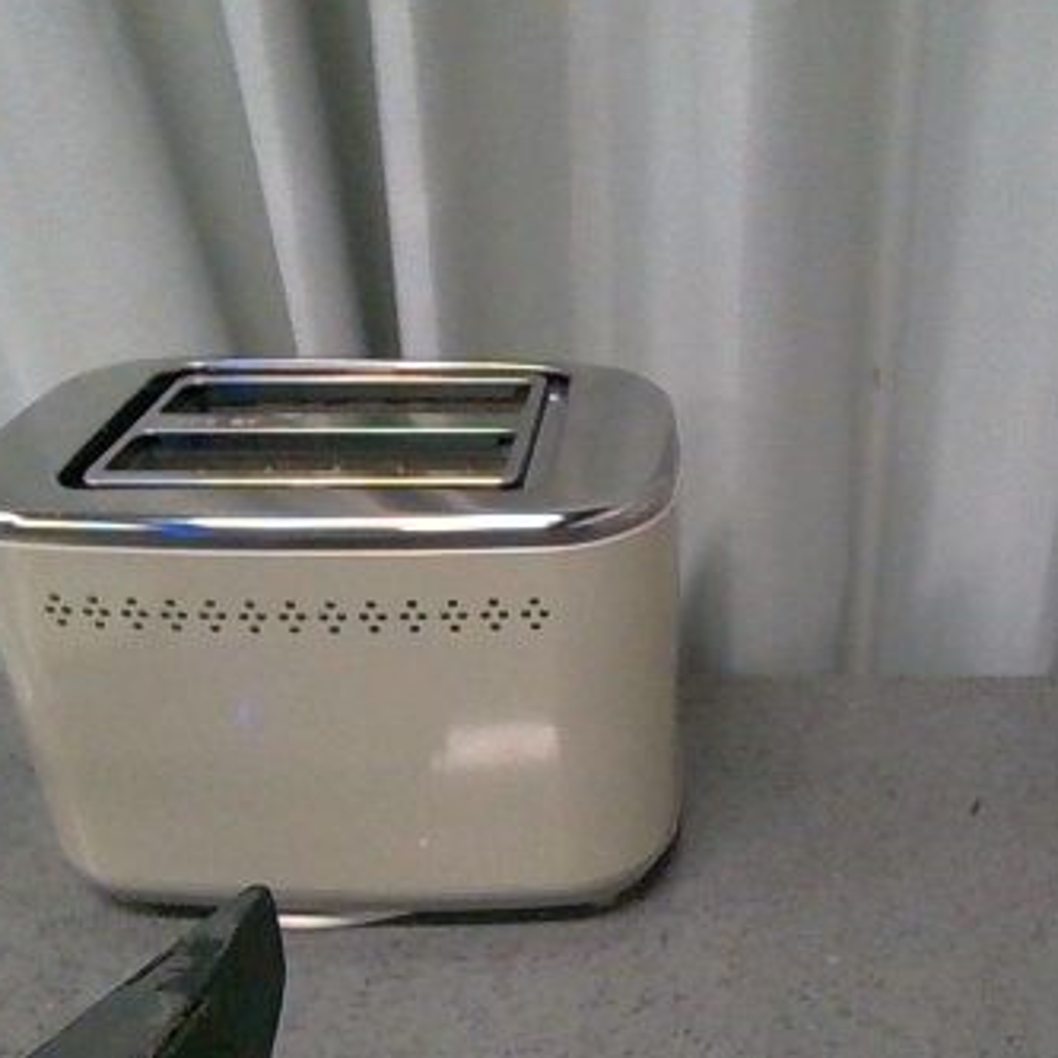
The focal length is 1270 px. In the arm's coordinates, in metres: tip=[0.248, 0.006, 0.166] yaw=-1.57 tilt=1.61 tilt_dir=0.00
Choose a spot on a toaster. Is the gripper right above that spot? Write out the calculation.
Toaster: pixel (338, 659)
Spot straight below the gripper: below the image
Gap right in the image ≈ -0.124 m
Gap up in the image ≈ 0.294 m
Image right, in the arm's axes = (cos(yaw), sin(yaw)) = (cos(-1.57), sin(-1.57)) = (0.001, -1.000)
Image up, in the arm's axes = (-sin(yaw), cos(yaw)) = (1.000, 0.001)
Move = gap right × image right + gap up × image up = -0.124 × (0.001, -1.000) + 0.294 × (1.000, 0.001) = (0.294, 0.124) m
New position = tip + move = (0.248, 0.006) + (0.294, 0.124) = (0.542, 0.130) m
Distance to move = √(0.294² + 0.124²) = 0.319 m
Lined up (within 0.02 m)? 0.319 ≥ 0.02, so no
